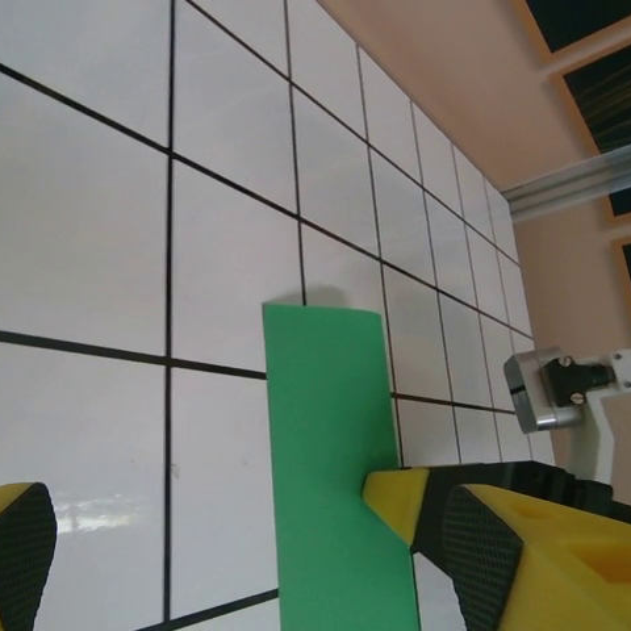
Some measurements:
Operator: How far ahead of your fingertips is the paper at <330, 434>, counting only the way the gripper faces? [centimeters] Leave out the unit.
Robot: 16.0
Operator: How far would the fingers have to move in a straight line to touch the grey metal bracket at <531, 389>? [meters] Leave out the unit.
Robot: 0.226
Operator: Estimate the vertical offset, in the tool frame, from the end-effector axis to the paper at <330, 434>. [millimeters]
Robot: 113 down
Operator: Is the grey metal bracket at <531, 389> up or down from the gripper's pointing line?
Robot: down
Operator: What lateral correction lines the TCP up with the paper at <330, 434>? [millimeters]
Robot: 46 to the right
